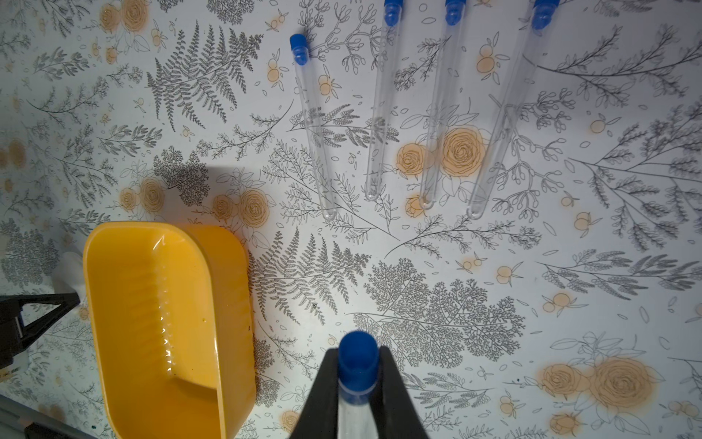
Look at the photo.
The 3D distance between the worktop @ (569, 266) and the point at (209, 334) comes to 38.1 cm.
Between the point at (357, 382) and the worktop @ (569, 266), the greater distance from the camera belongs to the worktop @ (569, 266).
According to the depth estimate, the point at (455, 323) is 23.0 cm from the camera.
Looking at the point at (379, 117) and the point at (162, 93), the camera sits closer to the point at (379, 117).
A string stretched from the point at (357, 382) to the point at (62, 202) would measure 49.7 cm.
